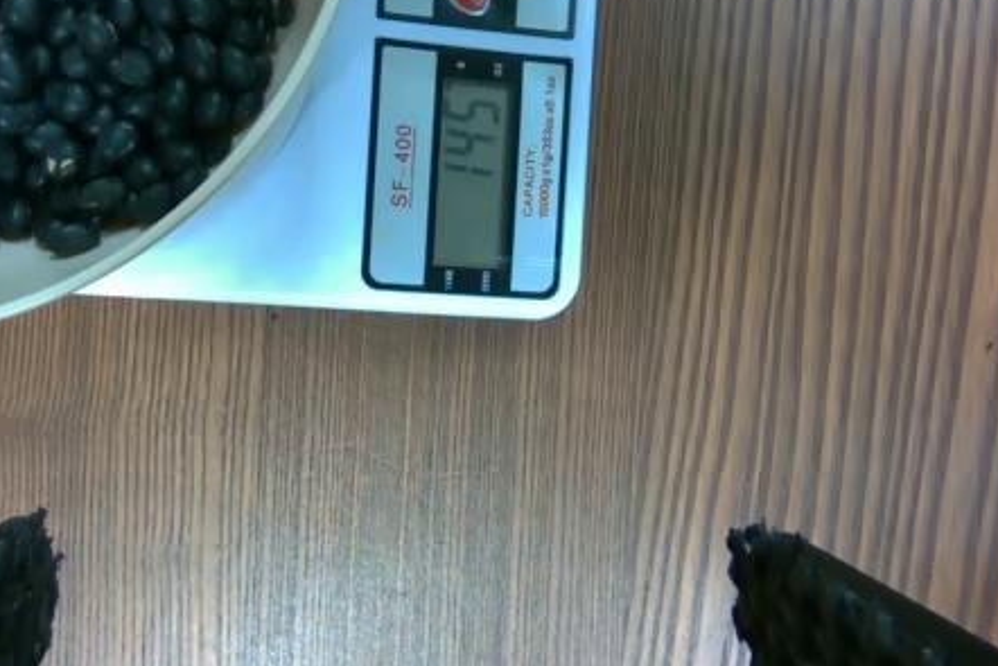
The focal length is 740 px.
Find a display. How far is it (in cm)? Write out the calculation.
Position in the image: (468, 247)
Opposite edges: (470, 268), (473, 83)
Apparent span = sqrt((473 - 470)^2 + (268 - 83)^2) = 185 px
Actual span ≈ 5.1 cm
Distance = focal length * actual span / apparent span = 740 * 5.1 / 185 = 20.4 cm
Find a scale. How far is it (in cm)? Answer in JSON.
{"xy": [407, 211], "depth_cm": 19.9}
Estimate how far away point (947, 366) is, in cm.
22.6
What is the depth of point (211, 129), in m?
0.167
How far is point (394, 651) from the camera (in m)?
0.223
